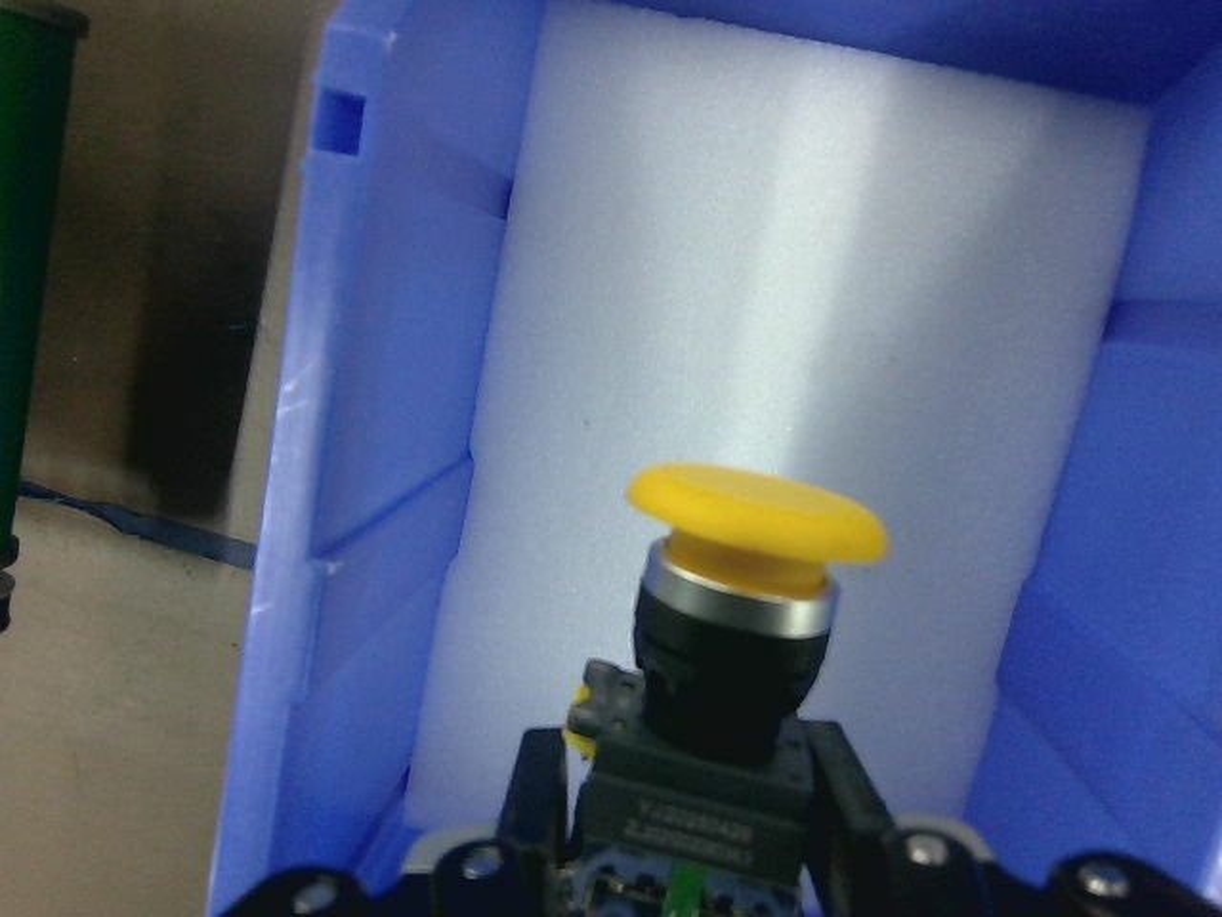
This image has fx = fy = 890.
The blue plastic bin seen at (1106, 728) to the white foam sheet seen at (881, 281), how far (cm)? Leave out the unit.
12.9

